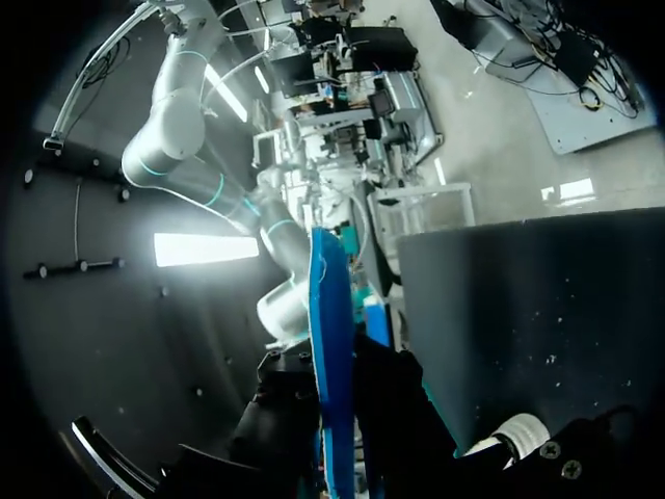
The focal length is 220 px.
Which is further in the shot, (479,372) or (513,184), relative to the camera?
(513,184)

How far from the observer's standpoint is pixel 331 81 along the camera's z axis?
155.3 cm

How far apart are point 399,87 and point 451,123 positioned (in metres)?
0.540

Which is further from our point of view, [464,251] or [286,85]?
[286,85]

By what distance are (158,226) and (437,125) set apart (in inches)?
118.49

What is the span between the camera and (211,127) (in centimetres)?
279.4

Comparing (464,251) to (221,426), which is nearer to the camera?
(464,251)

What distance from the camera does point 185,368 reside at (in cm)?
210.6

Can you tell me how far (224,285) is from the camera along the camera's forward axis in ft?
10.997

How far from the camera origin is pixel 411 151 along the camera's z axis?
1.828 m

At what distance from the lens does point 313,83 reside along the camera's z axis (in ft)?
5.136

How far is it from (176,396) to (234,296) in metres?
2.096

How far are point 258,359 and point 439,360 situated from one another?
4.380 meters

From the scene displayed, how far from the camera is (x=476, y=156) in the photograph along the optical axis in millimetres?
1037

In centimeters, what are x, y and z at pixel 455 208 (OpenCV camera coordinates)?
(86.7, -34.9, 144.0)

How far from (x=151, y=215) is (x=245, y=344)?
283.2 cm

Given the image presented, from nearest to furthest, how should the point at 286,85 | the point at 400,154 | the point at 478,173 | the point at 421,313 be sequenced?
the point at 421,313
the point at 478,173
the point at 286,85
the point at 400,154

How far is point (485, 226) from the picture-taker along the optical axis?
0.207 m

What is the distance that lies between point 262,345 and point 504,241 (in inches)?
187.57

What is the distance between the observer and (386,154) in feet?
9.204

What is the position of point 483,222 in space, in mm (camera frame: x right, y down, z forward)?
(904, -203, 1145)

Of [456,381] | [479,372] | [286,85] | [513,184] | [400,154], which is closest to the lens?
[479,372]

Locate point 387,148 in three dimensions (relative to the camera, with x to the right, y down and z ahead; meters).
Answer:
(0.686, -1.519, 2.798)
